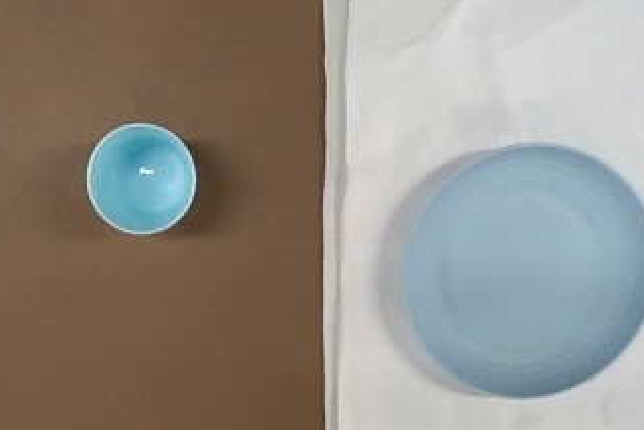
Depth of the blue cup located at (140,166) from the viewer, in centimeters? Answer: 59 cm
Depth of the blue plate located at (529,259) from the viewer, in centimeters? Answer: 62 cm
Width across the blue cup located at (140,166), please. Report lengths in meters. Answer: 0.08 m
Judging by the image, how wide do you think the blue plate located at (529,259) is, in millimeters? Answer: 200 mm
